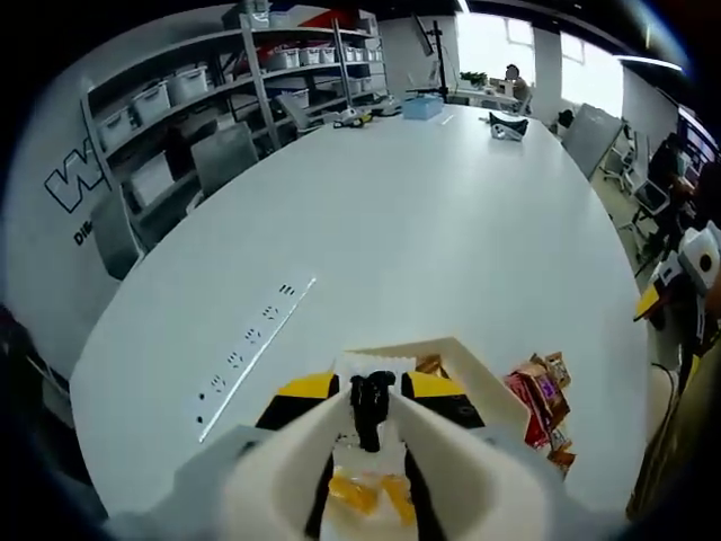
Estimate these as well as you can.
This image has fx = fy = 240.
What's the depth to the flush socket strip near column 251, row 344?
Somewhere near 0.273 metres.
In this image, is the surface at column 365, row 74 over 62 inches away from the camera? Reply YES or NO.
YES
